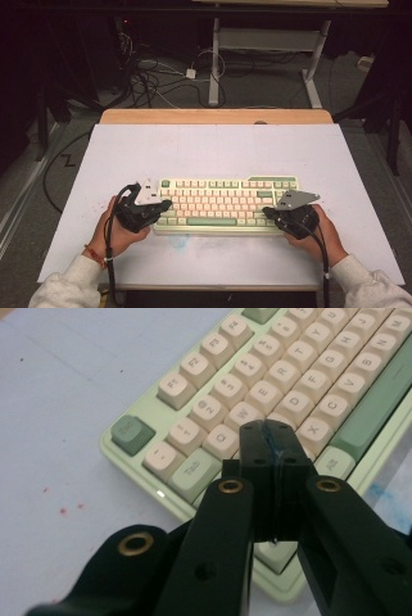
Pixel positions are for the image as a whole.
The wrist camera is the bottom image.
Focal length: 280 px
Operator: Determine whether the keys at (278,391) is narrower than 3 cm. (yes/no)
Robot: Yes.
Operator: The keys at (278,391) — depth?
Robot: About 16.5 cm.
